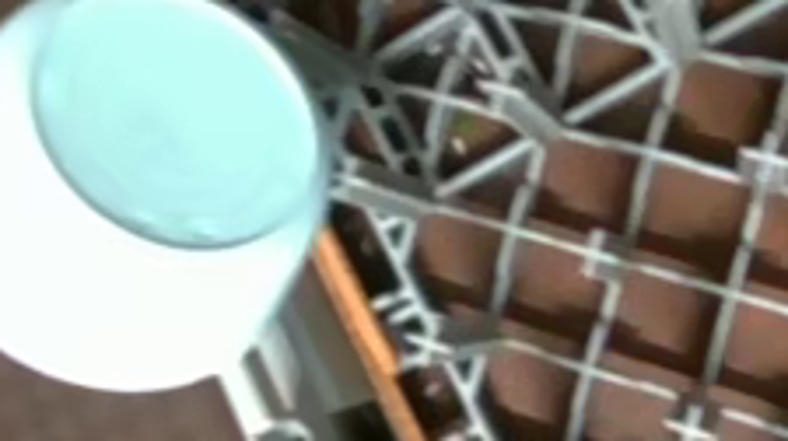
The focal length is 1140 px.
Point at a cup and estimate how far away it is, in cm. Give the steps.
Position in the image: (117, 134)
Edge pixels: (4, 348), (229, 10)
Span in pixels = sqrt((229 - 4)**2 + (348 - 10)**2) = 406 px
Actual span ~ 11.0 cm
Depth = focal length * actual span / span in pixels = 1140 * 11.0 / 406 = 30.9 cm
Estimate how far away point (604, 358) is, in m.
0.391
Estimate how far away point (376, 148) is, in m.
0.421
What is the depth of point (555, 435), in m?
0.397
